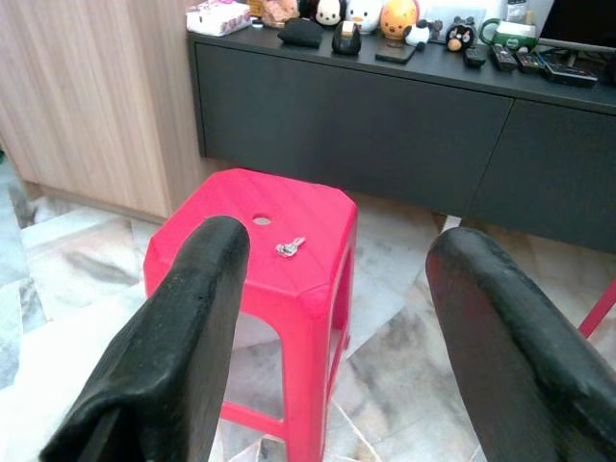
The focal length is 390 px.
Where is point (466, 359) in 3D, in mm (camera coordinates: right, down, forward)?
(34, 28, 85)

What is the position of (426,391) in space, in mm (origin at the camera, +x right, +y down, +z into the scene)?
(262, 371, 888)

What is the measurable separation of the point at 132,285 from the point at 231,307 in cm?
108.0

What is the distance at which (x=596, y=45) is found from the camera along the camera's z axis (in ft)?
3.099

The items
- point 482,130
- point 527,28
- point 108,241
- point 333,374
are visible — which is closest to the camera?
point 333,374

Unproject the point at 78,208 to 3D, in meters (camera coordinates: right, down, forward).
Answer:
(-0.773, -0.066, 1.293)

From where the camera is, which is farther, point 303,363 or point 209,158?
point 209,158

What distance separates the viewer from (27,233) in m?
1.183

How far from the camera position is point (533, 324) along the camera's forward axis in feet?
0.208

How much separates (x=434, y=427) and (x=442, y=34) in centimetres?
104.6

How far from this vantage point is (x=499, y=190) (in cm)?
96.5

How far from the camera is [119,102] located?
94.9cm

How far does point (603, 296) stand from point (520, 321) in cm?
42.4

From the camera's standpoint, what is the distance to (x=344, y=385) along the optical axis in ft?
2.904

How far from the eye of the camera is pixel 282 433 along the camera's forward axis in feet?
2.216

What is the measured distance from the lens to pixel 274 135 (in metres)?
1.068

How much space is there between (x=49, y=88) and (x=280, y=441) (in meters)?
1.009

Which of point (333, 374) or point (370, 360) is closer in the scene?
point (333, 374)

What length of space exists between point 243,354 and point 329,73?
0.692 meters

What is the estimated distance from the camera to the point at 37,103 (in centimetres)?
103.3

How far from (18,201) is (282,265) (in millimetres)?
1224

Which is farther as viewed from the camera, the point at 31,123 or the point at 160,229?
the point at 31,123

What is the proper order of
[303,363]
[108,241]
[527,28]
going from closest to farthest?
[303,363] < [527,28] < [108,241]
